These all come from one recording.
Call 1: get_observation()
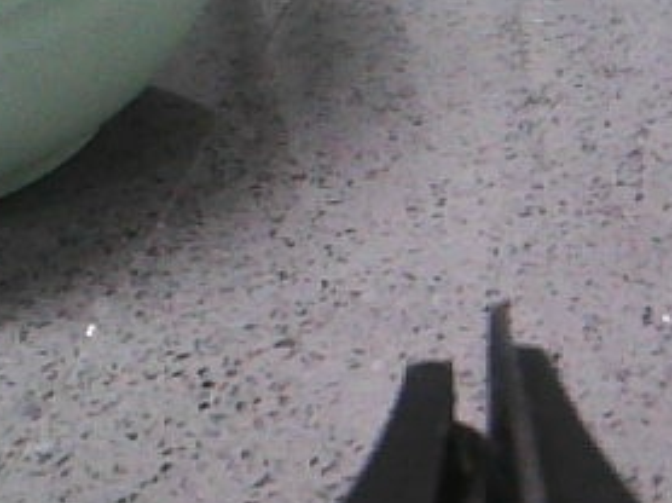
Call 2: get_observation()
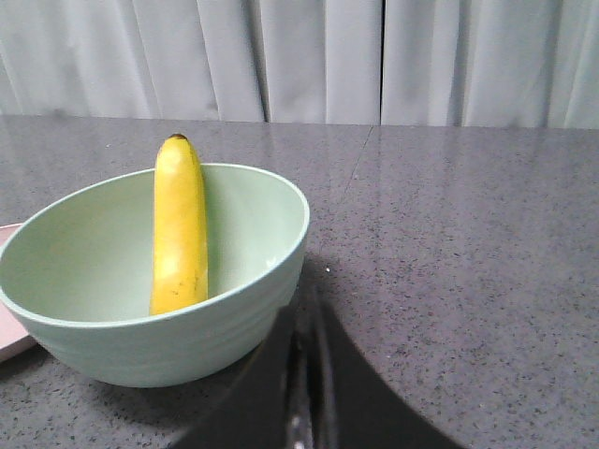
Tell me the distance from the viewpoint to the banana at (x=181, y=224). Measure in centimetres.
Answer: 34.6
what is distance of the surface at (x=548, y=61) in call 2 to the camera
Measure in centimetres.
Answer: 63.3
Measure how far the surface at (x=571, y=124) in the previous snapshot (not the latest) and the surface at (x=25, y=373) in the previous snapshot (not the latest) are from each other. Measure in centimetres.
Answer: 13.3
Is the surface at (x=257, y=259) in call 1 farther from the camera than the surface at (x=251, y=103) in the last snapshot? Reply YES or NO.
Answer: NO
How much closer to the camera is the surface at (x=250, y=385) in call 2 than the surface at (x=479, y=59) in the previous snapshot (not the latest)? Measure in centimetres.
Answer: 23.8
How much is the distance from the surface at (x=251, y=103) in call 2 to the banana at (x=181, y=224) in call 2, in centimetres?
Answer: 48.2
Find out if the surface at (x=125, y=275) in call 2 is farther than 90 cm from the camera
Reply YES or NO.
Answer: NO
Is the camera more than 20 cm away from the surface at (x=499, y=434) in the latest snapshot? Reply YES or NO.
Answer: YES
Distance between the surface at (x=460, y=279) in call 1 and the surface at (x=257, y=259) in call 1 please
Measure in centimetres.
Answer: 4.6
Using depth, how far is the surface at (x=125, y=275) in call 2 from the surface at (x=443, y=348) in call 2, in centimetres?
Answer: 25.0
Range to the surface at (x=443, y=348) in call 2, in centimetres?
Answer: 32.0
